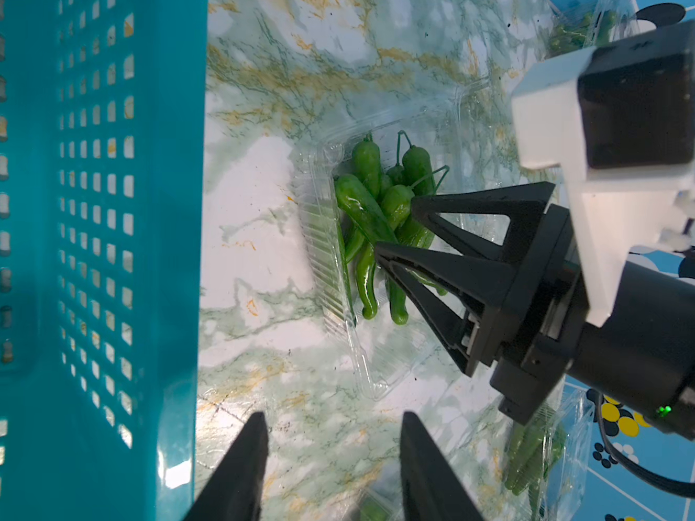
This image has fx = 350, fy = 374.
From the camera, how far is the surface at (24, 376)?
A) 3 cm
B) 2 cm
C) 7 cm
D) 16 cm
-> D
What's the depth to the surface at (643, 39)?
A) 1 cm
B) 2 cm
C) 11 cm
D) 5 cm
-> C
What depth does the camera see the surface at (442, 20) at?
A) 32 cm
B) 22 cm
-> A
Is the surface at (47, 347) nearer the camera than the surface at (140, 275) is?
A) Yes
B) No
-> B
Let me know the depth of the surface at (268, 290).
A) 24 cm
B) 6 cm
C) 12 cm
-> A
